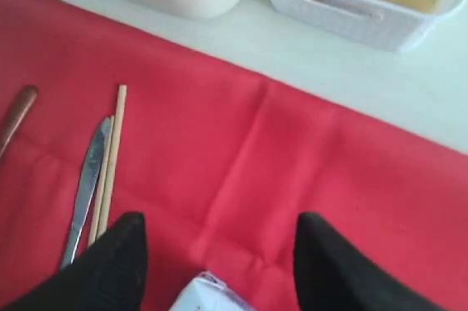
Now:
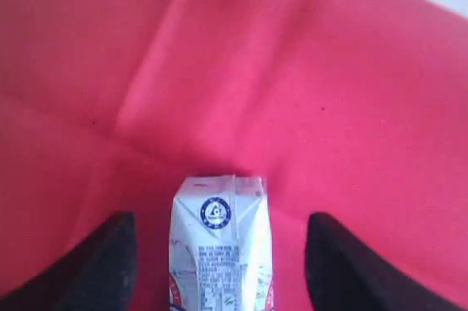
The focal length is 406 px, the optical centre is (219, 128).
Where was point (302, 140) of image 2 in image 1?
hidden
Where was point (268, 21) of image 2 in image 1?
[310, 151]
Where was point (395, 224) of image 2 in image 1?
hidden
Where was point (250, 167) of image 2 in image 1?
hidden
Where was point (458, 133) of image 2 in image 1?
[462, 236]
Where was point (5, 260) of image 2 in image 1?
hidden
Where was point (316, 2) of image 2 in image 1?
[344, 138]
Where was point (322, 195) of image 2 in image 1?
hidden
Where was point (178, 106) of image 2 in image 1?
[248, 207]
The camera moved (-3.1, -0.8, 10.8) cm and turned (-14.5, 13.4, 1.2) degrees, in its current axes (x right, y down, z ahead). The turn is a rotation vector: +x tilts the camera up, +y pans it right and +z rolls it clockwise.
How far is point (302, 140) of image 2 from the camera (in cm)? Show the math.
In image 1: hidden, so can't triangulate
Depth ≈ 22.7 cm
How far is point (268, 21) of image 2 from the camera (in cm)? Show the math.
In image 1: (310, 151)
Lens distortion: small
Without the rotation = (310, 151) rotated by (14.5, -13.4, -1.2) degrees = (213, 47)
Shift in x = 213 − 268 = -55 px
Pixels from centre = 213 − 219 = -6 px
Depth = (focal length × move right − pixels from centre × move ahead) / shift = (406 × (-3.1) − (-6) × 10.8) / (-55) = (-1258.6 − (-64.8)) / (-55) = -1193.8 / (-55) = 21.7 cm
